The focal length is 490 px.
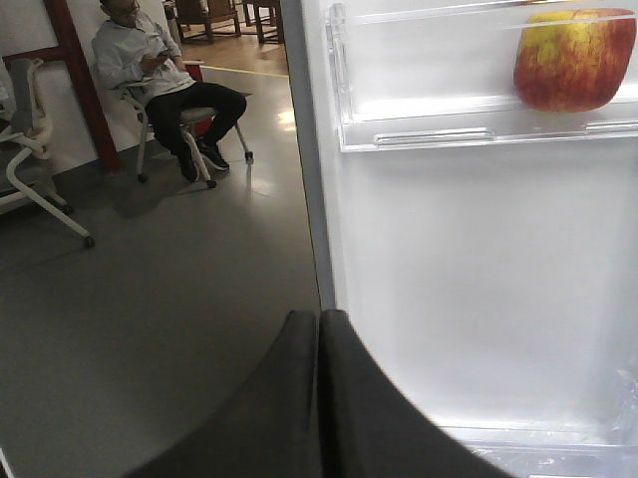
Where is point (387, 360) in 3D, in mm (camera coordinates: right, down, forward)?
(68, 143, 511)

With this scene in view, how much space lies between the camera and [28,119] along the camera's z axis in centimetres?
234.7

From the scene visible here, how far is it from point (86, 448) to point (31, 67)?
1807 mm

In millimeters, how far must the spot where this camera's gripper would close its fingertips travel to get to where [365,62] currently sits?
293

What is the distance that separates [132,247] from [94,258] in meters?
0.175

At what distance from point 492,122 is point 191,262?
1972 mm

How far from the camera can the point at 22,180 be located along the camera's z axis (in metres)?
2.334

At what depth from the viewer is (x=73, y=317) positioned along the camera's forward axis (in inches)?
77.37

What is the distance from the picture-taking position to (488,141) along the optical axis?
32.4 cm

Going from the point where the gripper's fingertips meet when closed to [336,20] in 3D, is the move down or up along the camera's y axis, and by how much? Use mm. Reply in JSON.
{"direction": "up", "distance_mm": 170}

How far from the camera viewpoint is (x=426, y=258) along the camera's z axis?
45.4 centimetres

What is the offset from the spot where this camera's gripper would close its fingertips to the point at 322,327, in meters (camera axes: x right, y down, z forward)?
(0.000, -0.008, -0.014)

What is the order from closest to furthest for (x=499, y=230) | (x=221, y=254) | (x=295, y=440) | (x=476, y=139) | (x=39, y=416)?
(x=295, y=440), (x=476, y=139), (x=499, y=230), (x=39, y=416), (x=221, y=254)

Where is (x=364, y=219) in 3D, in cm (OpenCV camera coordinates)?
(3.8, -0.3, 43.0)

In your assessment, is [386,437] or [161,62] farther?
[161,62]

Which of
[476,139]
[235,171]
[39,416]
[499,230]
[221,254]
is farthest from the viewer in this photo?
[235,171]

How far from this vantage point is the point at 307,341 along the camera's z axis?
0.099m

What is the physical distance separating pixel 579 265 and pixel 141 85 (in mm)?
2727

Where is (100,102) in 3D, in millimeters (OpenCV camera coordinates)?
(-1364, -748, 3067)

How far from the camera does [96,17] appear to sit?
113.88 inches

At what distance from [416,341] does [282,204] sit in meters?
2.061

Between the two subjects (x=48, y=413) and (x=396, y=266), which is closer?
(x=396, y=266)

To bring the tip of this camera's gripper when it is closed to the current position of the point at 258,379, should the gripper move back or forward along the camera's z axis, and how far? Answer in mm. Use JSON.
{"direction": "back", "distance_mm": 36}

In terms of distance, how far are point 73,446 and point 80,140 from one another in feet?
7.398

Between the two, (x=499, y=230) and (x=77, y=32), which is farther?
(x=77, y=32)

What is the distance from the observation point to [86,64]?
2929mm

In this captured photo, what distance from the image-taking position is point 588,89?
33.6 cm
